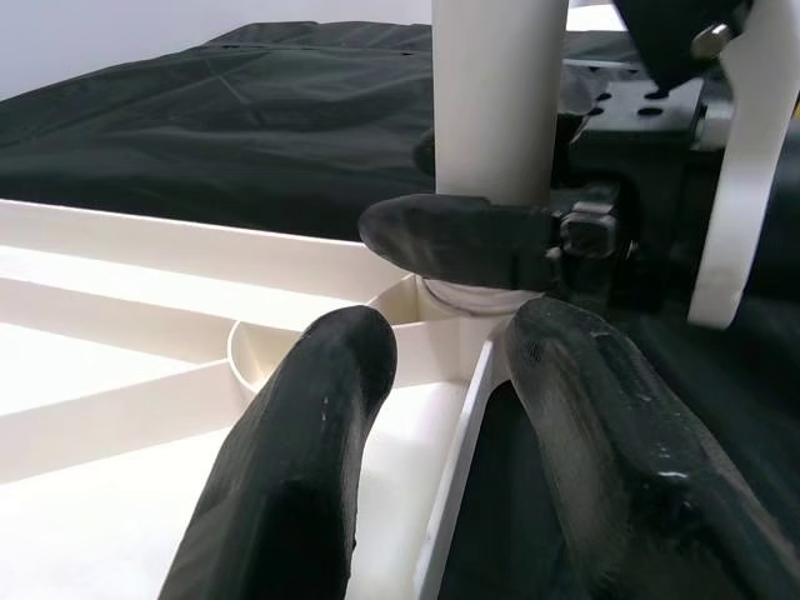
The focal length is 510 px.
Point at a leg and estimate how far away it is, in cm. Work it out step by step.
Pixel: (500, 100)
Endpoints: (435, 102), (556, 102)
Apparent size = 556 - 435 = 121 px
Physical size ≈ 3.0 cm
Distance from the camera = focal length · physical size / apparent size = 510 · 3.0 / 121 = 12.6 cm
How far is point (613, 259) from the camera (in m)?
0.117
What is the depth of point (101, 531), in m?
0.150
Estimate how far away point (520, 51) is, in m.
0.114
